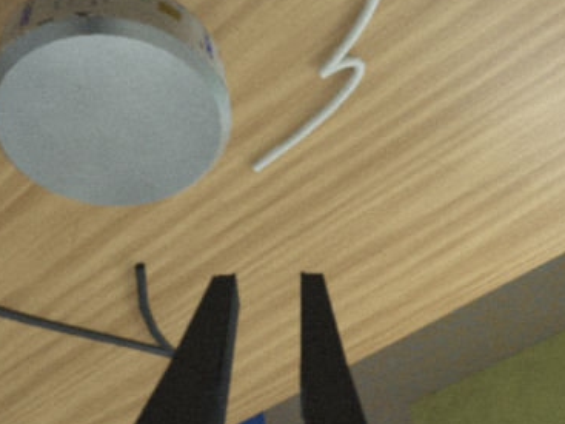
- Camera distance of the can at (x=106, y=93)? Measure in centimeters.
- 19.5 cm.
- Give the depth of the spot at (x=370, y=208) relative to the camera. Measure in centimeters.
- 31.5 cm.
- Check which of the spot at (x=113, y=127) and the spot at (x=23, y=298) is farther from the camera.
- The spot at (x=23, y=298).
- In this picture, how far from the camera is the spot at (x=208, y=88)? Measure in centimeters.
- 20.0 cm.
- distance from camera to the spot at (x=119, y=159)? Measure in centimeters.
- 21.7 cm.
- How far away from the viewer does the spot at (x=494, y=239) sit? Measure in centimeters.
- 35.8 cm.
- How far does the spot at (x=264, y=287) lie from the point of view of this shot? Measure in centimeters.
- 35.3 cm.
